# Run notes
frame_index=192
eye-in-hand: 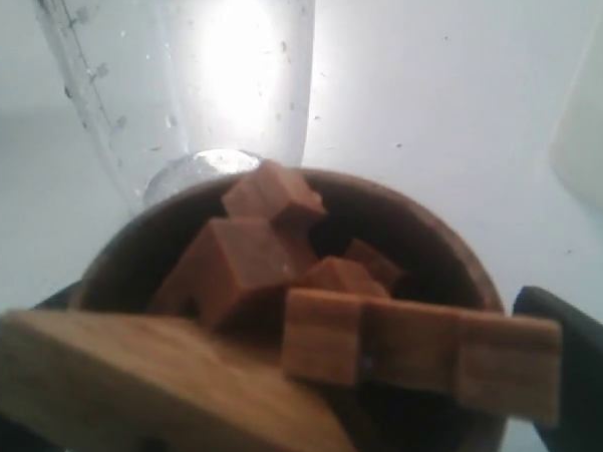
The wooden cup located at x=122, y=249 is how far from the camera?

About 0.094 metres.

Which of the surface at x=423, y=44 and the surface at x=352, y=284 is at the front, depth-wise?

The surface at x=352, y=284.

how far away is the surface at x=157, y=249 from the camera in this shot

About 0.099 metres.

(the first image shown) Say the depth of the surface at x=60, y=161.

About 0.239 metres.

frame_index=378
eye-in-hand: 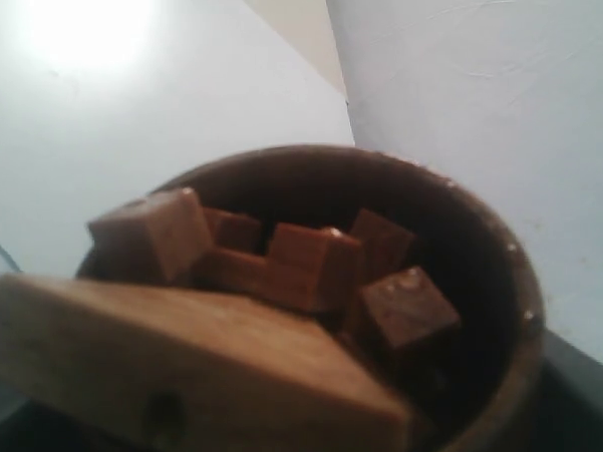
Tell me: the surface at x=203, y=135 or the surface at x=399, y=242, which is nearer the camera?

The surface at x=399, y=242.

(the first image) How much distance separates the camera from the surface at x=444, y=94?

About 0.286 metres.

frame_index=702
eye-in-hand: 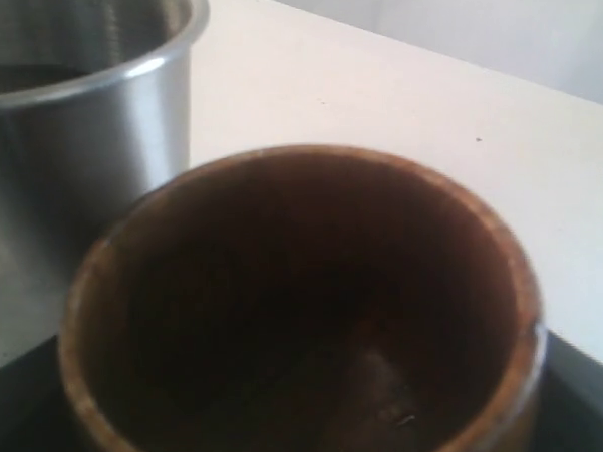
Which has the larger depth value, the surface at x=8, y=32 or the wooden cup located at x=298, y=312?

The surface at x=8, y=32.

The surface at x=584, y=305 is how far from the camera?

About 0.214 metres.

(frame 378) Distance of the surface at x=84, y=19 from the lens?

About 0.492 metres.

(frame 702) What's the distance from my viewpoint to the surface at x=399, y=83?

About 0.372 metres.

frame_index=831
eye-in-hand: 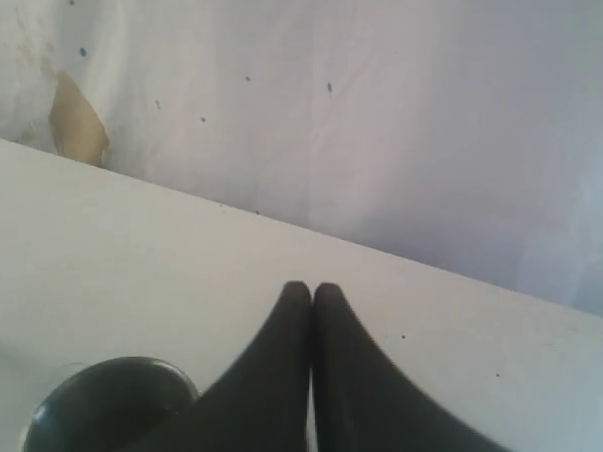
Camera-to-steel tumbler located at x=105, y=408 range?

About 0.310 metres.

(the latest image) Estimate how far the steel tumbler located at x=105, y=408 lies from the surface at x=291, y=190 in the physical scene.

About 0.375 metres.

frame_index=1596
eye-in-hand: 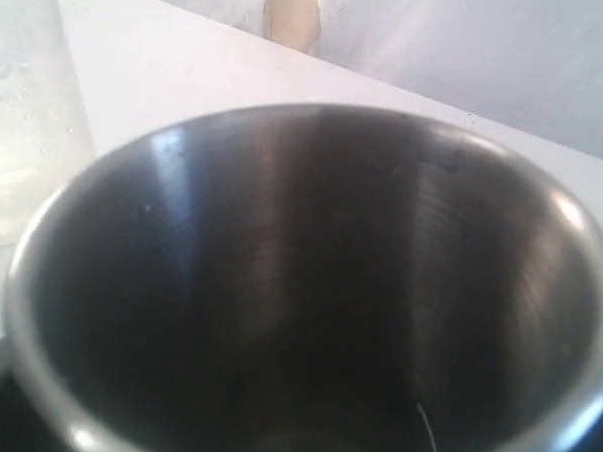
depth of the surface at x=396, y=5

About 0.474 metres.

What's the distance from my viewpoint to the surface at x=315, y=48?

About 0.576 metres.

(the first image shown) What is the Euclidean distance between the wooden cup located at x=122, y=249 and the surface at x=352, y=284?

About 0.044 metres.

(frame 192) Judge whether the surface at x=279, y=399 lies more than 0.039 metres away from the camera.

Yes.

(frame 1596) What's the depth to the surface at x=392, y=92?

About 0.438 metres.

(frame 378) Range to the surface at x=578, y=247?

About 0.588 metres.

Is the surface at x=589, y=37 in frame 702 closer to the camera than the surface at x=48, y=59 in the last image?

No.

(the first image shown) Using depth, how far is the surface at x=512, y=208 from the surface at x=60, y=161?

About 0.208 metres.

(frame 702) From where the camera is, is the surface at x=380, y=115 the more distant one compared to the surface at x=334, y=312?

Yes.

